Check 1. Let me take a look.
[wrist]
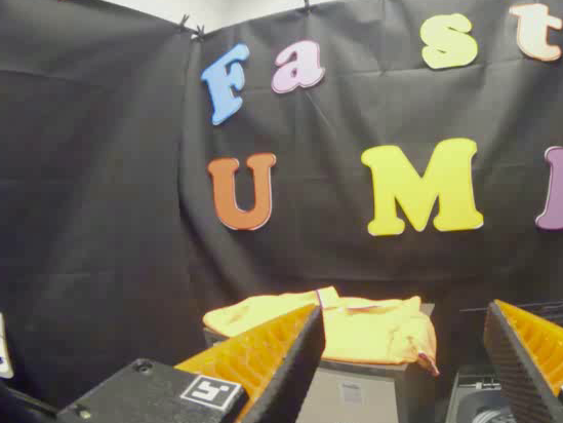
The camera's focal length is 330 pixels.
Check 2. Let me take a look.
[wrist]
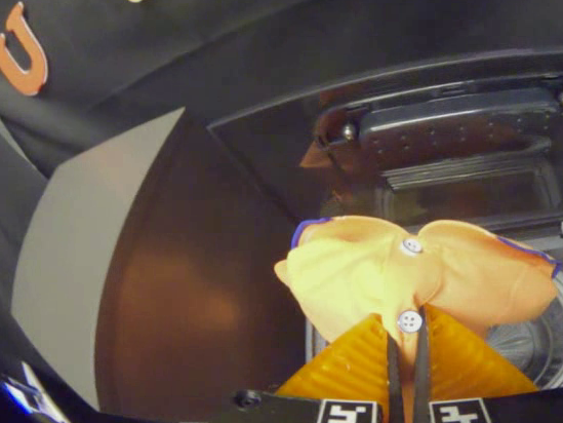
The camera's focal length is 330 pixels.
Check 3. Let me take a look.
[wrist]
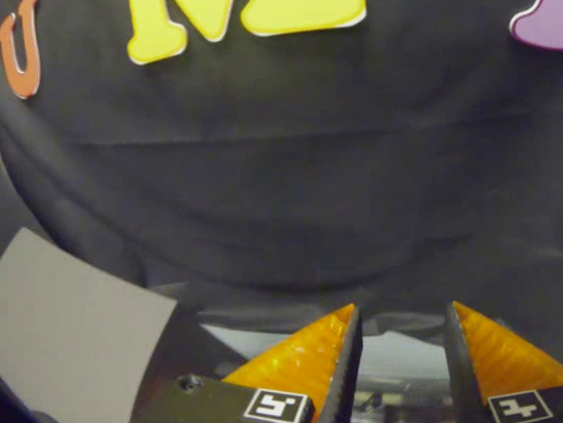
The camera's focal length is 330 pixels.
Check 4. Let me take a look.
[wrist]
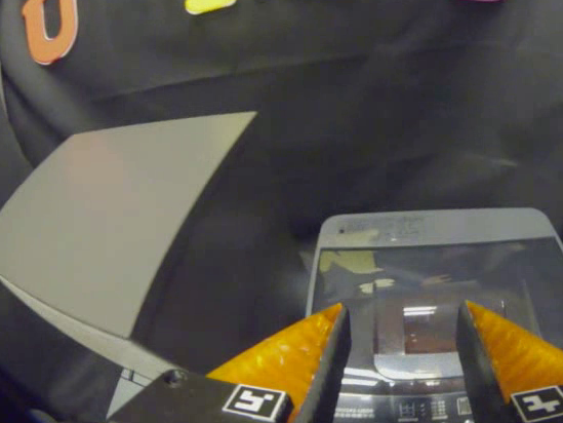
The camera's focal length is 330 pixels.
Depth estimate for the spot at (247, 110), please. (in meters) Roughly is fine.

0.56 m.

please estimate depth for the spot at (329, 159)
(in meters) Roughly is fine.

0.58 m.

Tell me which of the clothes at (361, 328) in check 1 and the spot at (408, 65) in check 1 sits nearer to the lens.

The clothes at (361, 328) in check 1.

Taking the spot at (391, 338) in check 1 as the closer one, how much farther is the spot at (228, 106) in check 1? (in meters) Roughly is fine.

0.83 m.

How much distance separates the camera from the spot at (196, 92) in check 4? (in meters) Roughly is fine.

0.56 m.

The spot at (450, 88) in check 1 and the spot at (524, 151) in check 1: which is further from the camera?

The spot at (450, 88) in check 1.

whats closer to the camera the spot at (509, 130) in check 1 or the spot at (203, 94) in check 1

The spot at (509, 130) in check 1.

